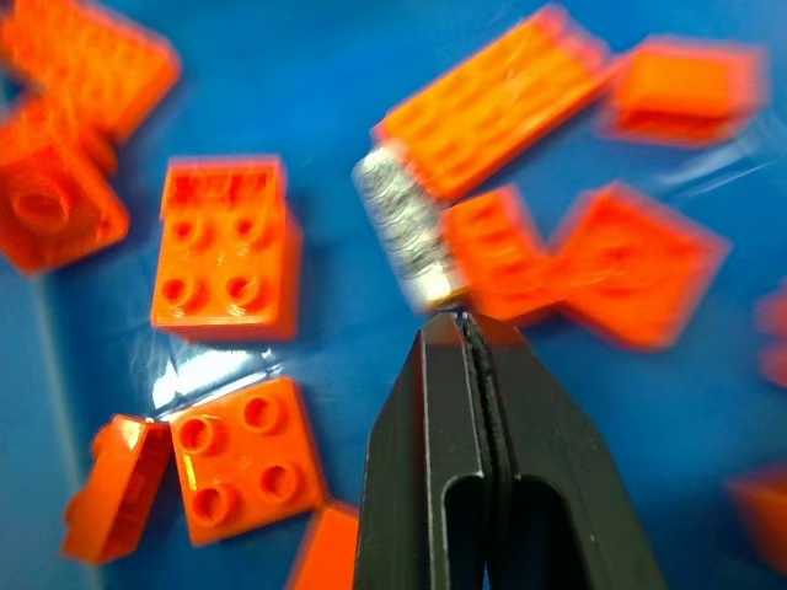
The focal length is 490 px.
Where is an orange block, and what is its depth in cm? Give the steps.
Pixel: (250, 473)
Opposite edges: (181, 480), (311, 439)
Span in the image = sqrt((311 - 181)^2 + (480 - 439)^2) = 136 px
Physical span: about 3.1 cm
Distance = focal length * physical span / span in the image = 490 * 3.1 / 136 = 11.2 cm
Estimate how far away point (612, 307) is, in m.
0.113
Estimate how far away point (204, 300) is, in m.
0.122
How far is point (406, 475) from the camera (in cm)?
6.1
